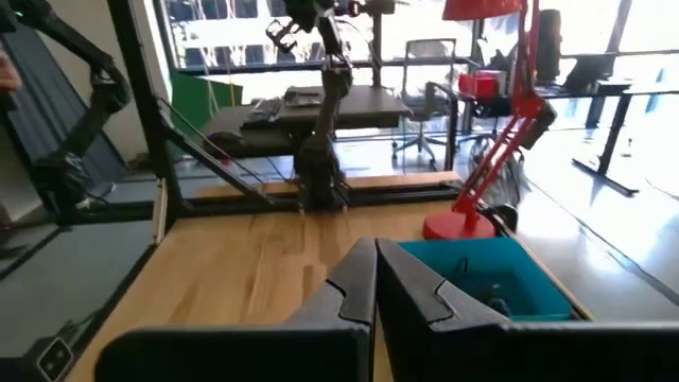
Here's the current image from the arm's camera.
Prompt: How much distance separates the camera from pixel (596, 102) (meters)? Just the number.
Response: 3.69

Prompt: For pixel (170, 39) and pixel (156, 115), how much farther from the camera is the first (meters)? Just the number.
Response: 2.57

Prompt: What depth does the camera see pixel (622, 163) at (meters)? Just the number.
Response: 3.28

